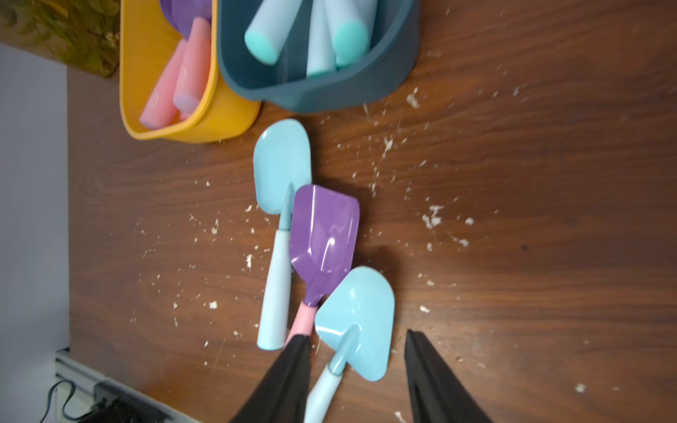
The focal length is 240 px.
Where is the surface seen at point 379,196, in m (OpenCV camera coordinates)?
(0.029, -0.013, 0.210)

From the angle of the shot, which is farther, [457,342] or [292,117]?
[292,117]

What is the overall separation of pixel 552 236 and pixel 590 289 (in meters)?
0.036

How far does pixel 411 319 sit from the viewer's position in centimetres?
19.3

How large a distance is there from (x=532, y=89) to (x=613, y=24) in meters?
0.052

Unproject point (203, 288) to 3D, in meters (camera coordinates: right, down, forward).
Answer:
(-0.186, 0.092, 0.307)

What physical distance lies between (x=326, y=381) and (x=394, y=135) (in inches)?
8.34

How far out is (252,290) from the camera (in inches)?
10.62

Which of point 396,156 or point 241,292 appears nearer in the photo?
point 396,156

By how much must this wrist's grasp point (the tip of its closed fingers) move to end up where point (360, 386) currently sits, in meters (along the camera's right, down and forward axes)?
(0.007, 0.092, 0.114)

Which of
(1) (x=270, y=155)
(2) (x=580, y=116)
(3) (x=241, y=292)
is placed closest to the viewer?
(2) (x=580, y=116)

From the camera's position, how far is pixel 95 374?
0.414m

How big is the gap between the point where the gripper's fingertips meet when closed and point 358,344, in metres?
0.125

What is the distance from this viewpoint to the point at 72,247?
0.492 meters

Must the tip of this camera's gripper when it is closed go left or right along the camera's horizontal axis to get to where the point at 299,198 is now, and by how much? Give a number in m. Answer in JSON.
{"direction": "left", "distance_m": 0.049}

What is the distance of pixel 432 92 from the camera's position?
0.637 ft

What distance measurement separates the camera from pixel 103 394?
1.252ft

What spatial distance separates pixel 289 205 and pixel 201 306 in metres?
0.188

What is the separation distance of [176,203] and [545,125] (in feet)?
1.393

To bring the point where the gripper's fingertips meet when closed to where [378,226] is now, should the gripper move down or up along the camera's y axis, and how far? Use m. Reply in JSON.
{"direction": "up", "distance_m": 0.039}

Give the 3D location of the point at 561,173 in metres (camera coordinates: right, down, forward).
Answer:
(0.142, -0.024, 0.158)

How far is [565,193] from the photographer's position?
6.15 inches

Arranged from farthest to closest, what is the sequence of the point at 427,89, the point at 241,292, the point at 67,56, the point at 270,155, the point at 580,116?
the point at 67,56 > the point at 241,292 > the point at 270,155 > the point at 427,89 > the point at 580,116

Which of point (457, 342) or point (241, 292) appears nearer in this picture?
point (457, 342)

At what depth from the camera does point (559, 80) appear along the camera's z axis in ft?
0.524

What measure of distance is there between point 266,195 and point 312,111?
10.0cm

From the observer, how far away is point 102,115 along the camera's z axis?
0.463 m
